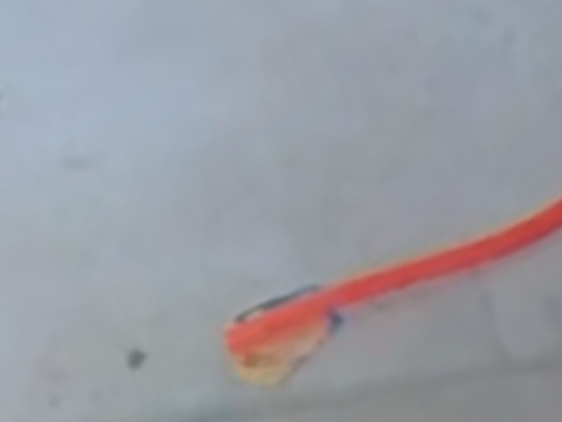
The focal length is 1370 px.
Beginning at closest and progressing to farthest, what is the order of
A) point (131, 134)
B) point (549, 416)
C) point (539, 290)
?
point (549, 416) → point (539, 290) → point (131, 134)

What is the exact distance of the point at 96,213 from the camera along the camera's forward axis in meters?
1.222

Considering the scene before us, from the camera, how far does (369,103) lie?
131.4 cm

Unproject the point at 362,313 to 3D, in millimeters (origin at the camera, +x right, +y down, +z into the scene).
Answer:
(66, 83, 1108)

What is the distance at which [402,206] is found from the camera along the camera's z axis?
1.198 meters

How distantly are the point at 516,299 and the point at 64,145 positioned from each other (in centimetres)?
46.4

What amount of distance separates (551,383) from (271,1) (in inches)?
24.88

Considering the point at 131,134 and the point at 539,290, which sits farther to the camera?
the point at 131,134

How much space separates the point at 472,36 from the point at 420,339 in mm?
408

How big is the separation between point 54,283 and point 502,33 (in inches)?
19.99

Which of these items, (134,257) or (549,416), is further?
(134,257)

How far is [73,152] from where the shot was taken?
1.295 m

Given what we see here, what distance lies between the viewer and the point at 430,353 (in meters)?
1.060

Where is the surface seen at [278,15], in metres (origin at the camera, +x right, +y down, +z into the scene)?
(-0.002, -0.208, 1.474)

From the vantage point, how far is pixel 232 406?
3.377 feet

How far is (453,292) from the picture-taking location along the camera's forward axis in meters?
1.106

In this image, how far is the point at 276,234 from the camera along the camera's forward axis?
118.2 centimetres

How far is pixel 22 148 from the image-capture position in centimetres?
130.7

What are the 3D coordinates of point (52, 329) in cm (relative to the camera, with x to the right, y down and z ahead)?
(-18.1, 9.5, 110.8)

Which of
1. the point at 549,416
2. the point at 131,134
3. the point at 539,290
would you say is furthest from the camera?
the point at 131,134

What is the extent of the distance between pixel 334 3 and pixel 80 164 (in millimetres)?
345

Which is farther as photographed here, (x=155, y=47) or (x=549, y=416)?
(x=155, y=47)

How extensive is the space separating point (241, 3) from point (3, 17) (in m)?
0.263
